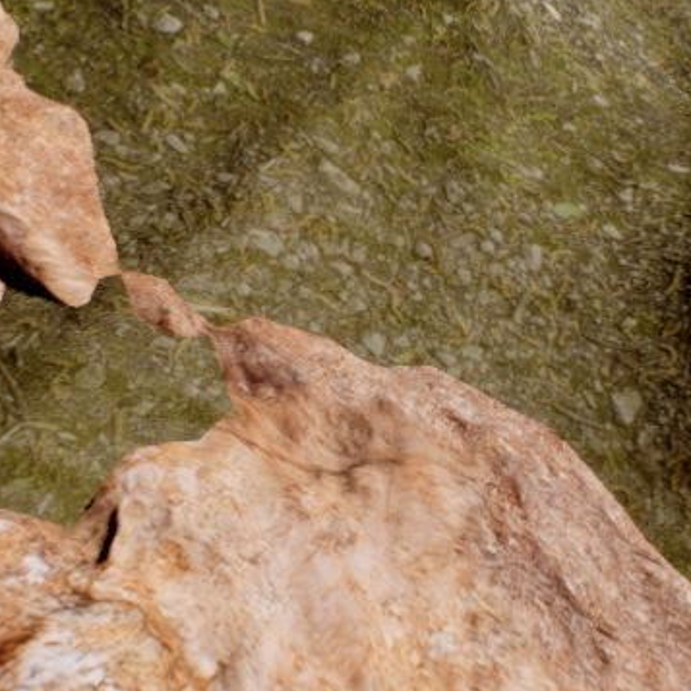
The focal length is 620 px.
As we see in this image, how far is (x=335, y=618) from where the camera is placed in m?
16.4

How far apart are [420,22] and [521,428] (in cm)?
2426

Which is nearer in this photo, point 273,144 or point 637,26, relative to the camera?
point 273,144

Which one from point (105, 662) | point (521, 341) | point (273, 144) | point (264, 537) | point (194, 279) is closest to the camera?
point (105, 662)

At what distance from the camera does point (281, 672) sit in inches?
602

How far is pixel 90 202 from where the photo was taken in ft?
78.1

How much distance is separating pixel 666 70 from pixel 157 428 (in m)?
42.4

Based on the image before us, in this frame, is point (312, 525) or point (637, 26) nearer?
point (312, 525)

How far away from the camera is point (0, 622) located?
1477 centimetres

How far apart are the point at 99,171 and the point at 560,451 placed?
67.1ft

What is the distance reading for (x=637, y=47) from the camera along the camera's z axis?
41699 millimetres

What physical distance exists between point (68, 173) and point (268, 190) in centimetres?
725

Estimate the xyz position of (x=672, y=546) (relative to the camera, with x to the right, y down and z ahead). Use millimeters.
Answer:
(11500, 7005, 20997)

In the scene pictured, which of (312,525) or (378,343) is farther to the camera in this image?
(378,343)

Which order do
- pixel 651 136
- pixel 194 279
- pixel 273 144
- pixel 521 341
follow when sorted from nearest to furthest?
pixel 194 279
pixel 521 341
pixel 273 144
pixel 651 136

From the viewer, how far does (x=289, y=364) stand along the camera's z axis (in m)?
21.1

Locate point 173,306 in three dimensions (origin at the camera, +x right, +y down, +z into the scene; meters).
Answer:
(-5.65, -1.39, 21.53)

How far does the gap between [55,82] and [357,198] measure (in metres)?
13.8

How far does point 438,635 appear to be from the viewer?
54.2 feet

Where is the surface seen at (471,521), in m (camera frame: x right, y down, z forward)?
(3.87, 5.25, 18.74)

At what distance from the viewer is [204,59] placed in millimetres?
29191

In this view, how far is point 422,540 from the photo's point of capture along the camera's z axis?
18237mm

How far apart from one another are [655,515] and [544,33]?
29776mm
